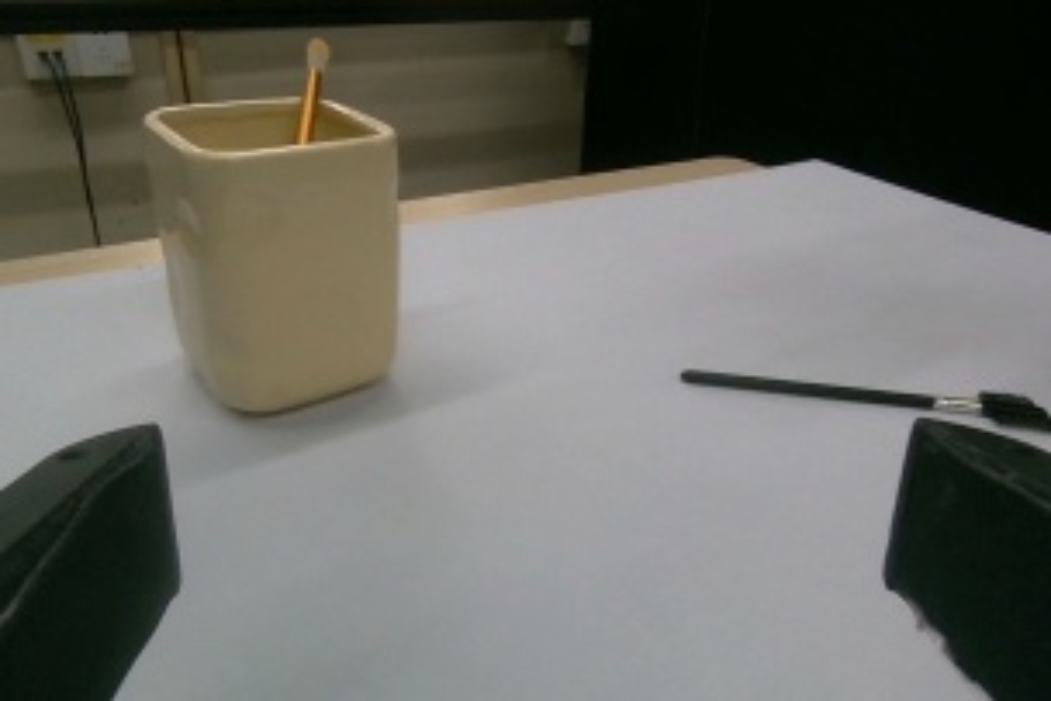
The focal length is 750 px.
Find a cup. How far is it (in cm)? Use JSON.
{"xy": [278, 253], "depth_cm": 27.4}
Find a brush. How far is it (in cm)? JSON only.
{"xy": [866, 398], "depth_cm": 34.4}
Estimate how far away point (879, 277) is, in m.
0.466
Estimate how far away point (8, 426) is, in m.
0.304
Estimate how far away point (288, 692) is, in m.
0.206
